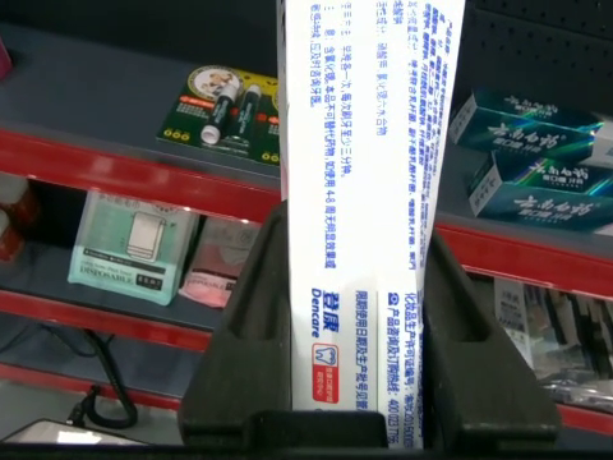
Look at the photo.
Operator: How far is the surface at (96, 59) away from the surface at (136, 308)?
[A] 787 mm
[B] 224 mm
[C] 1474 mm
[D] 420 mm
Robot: D
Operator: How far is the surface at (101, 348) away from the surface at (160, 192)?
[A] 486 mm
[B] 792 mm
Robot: B
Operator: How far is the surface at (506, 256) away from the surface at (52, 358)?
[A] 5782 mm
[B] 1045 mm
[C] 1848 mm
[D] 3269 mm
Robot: B
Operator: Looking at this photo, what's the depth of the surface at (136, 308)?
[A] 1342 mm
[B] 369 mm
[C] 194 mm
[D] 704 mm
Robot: D
